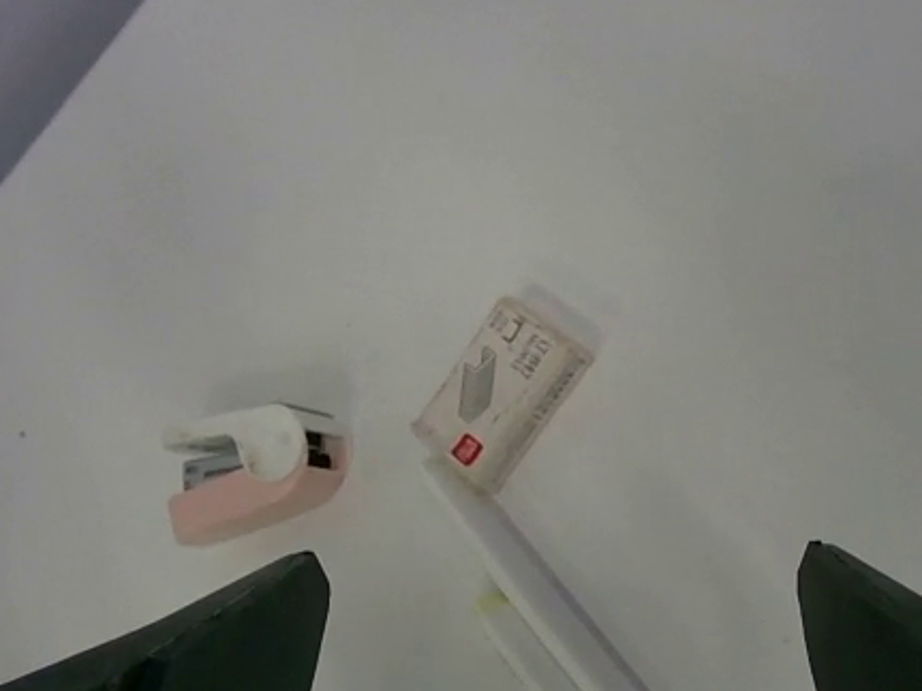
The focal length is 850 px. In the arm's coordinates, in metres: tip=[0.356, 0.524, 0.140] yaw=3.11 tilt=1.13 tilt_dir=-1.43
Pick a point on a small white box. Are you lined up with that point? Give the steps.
Small white box: at (516, 371)
Spot straight below the gripper: (697, 598)
Offset right in the image ≈ -0.047 m
Offset up in the image ≈ 0.069 m
Image right, in the arm's axes = (cos(yaw), sin(yaw)) = (cos(3.11), sin(3.11)) = (-1.000, 0.032)
Image up, in the arm's axes = (-sin(yaw), cos(yaw)) = (-0.032, -1.000)
Move = offset right × image right + offset up × image up = -0.047 × (-1.000, 0.032) + 0.069 × (-0.032, -1.000) = (0.045, -0.071) m
Target = tip + move = (0.356, 0.524) + (0.045, -0.071) = (0.401, 0.453) m
Distance to move = √(0.045² + (-0.071)²) = 0.084 m
Lined up (within 0.02 m)? 0.084 ≥ 0.02, so no
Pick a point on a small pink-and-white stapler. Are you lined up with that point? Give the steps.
Small pink-and-white stapler: at (270, 463)
Spot straight below the gripper: (697, 598)
Offset right in the image ≈ -0.134 m
Offset up in the image ≈ 0.046 m
Image right, in the arm's axes = (cos(yaw), sin(yaw)) = (cos(3.11), sin(3.11)) = (-1.000, 0.032)
Image up, in the arm's axes = (-sin(yaw), cos(yaw)) = (-0.032, -1.000)
Move = offset right × image right + offset up × image up = -0.134 × (-1.000, 0.032) + 0.046 × (-0.032, -1.000) = (0.133, -0.050) m
Target = tip + move = (0.356, 0.524) + (0.133, -0.050) = (0.489, 0.474) m
Distance to move = √(0.133² + (-0.050)²) = 0.142 m
Lined up (within 0.02 m)? 0.142 ≥ 0.02, so no
